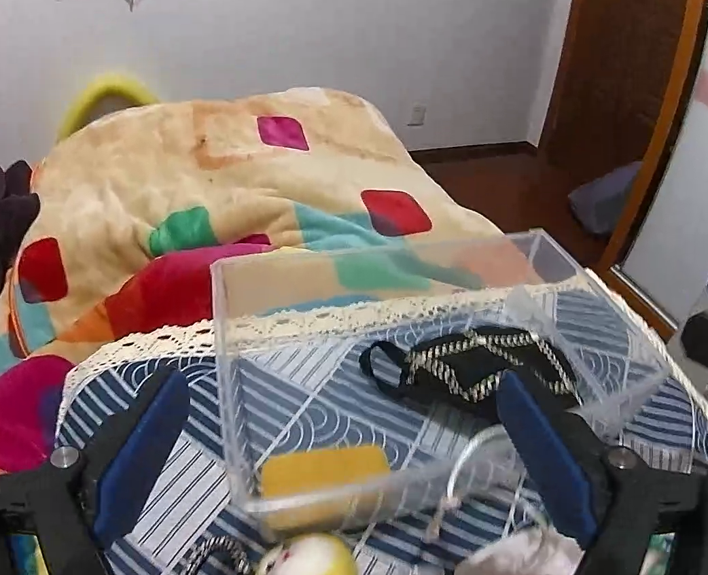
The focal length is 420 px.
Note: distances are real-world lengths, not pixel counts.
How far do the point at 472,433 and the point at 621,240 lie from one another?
51.08 inches

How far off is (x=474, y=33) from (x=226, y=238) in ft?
5.509

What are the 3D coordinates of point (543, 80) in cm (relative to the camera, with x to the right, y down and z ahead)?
(106.0, -111.9, 193.2)

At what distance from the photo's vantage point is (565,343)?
29.6cm

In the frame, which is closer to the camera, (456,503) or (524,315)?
(456,503)

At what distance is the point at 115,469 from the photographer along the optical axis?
0.068 meters

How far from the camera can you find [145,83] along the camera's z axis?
3.739 ft

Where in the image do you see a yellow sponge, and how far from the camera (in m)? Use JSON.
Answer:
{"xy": [323, 466], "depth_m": 0.196}

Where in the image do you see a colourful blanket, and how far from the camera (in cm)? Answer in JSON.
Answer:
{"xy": [221, 171], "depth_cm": 58.1}

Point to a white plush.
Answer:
(521, 573)

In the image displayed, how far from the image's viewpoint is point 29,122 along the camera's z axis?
997 mm

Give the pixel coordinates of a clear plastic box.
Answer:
(234,349)

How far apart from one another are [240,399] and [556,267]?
0.813ft

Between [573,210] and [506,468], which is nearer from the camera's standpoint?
[506,468]

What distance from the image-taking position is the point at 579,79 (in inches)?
67.76

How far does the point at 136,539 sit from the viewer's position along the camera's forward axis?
17.2 centimetres

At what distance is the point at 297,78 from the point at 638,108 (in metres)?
1.531

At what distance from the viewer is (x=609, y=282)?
130.7cm

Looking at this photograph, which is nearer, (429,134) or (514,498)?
(514,498)

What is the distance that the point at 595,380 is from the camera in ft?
0.860

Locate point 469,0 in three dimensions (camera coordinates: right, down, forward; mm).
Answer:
(515, -1232, 1453)
